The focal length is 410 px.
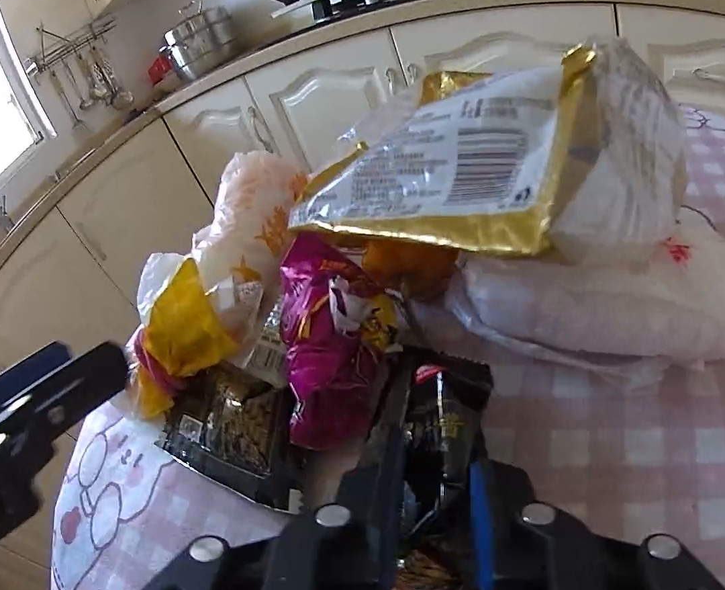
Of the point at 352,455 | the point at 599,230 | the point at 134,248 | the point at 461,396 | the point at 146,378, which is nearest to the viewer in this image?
the point at 599,230

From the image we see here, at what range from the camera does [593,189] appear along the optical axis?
0.086m

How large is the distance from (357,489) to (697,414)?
0.107m

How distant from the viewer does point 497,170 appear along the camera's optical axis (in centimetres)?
10.1

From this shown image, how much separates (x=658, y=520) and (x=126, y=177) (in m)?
1.297

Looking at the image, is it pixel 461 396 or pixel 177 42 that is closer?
pixel 461 396

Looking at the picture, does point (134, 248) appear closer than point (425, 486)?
No

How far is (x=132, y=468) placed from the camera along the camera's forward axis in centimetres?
17.0

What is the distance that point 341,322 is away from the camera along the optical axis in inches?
5.38

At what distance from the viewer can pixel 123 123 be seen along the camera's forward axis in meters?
1.432

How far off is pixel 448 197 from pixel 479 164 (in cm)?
1.3

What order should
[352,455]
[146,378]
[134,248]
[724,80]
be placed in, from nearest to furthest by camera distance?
[352,455], [146,378], [724,80], [134,248]

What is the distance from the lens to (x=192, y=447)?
0.154 m

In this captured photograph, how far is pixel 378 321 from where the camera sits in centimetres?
14.2

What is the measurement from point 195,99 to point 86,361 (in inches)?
43.61

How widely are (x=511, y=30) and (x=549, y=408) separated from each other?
2.240 ft

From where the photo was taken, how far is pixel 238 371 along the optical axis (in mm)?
161

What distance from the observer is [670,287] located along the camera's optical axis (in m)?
0.090

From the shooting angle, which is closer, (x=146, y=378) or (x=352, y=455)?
(x=352, y=455)

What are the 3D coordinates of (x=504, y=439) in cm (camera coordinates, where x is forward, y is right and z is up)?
(11.8, 4.4, -4.5)

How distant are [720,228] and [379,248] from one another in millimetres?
161

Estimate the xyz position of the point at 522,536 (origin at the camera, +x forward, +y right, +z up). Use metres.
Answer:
(0.065, 0.030, -0.046)

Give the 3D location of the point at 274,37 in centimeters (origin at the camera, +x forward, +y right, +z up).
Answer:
(132.9, -36.7, 97.2)
